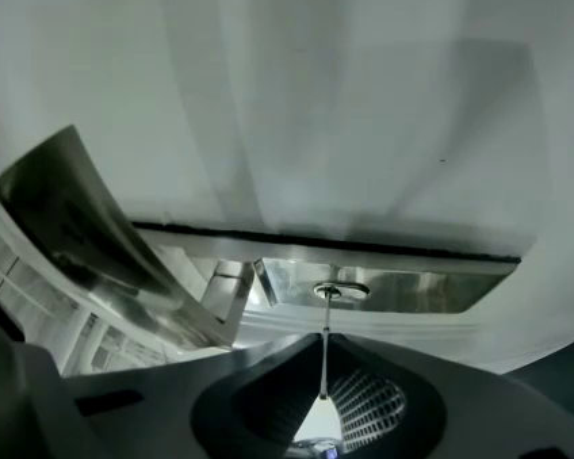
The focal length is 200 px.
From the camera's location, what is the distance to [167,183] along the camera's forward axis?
0.114 metres

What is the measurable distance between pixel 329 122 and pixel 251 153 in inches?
1.46

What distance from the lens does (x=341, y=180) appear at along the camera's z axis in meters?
0.088

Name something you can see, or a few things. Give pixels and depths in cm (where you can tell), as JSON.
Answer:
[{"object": "round keyhole", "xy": [332, 291], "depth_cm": 14.4}, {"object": "thin key", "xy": [325, 359]}]

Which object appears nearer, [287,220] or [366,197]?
[366,197]

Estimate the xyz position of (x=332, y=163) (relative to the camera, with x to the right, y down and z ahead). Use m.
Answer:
(0.019, -0.028, 0.083)

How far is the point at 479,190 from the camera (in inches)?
2.71

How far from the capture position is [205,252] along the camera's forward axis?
13.5 centimetres

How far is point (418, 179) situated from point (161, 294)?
12.1 centimetres

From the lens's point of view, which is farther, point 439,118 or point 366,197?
point 366,197

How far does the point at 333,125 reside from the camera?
0.072 metres

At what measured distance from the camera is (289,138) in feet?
0.265

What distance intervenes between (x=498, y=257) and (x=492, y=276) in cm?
1.5

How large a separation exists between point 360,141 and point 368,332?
0.211m

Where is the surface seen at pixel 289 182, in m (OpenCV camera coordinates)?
(0.001, -0.022, 0.096)

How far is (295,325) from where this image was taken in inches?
8.73

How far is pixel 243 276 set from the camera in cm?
14.1

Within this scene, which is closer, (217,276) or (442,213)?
(442,213)
